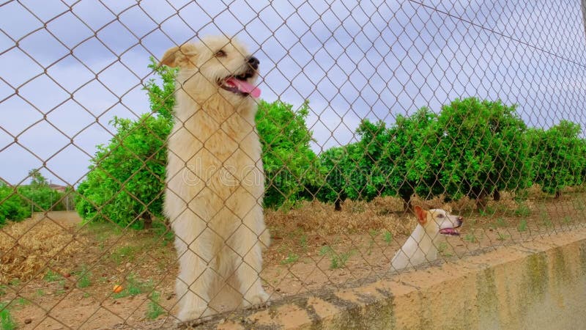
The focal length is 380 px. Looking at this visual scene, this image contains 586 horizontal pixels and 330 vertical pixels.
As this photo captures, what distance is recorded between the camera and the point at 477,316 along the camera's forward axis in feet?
8.26

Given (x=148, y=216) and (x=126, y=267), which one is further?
(x=148, y=216)

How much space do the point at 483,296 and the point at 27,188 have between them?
5.83 metres

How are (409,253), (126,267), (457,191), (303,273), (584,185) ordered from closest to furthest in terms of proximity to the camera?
(409,253), (303,273), (126,267), (457,191), (584,185)

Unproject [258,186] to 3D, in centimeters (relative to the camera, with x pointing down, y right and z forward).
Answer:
(14, -22, 242)

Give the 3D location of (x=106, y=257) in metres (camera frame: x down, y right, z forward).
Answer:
(1.63, -3.28, 6.62)

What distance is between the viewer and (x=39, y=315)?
4.05 metres

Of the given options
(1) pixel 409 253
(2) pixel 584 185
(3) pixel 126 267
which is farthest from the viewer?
(2) pixel 584 185

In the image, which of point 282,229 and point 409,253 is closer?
point 409,253

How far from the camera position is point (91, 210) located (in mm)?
7859

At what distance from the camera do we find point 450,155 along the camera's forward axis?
7.77 meters

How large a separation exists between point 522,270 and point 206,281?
7.63 feet

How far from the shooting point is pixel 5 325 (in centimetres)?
338

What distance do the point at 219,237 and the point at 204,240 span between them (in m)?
0.12

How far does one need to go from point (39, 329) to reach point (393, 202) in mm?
9394

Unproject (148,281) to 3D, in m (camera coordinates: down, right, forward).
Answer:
(1.59, -1.97, 5.14)

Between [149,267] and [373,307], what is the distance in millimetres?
4898

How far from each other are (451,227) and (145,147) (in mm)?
4728

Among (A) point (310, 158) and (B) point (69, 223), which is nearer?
(A) point (310, 158)

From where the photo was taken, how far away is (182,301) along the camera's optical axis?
2.21m

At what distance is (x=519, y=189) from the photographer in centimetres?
1002

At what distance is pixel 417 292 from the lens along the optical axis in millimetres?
2254

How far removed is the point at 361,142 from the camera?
9297mm
